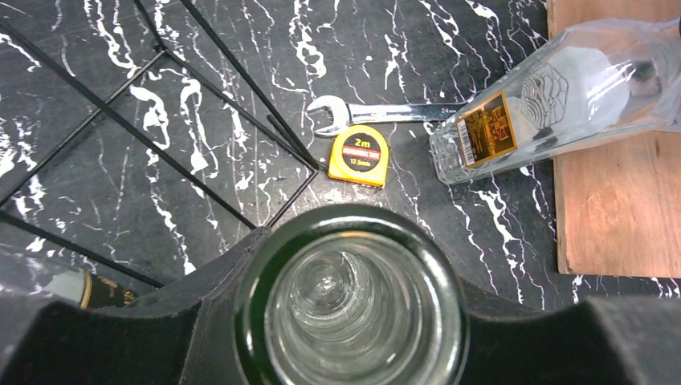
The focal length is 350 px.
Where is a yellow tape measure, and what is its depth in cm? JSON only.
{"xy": [358, 162], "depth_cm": 34.0}
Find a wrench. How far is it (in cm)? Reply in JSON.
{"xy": [348, 114], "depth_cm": 36.1}
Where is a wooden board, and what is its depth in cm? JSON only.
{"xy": [617, 178], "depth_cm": 38.9}
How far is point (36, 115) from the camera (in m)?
0.32
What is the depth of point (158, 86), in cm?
34.1
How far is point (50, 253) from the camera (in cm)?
30.9
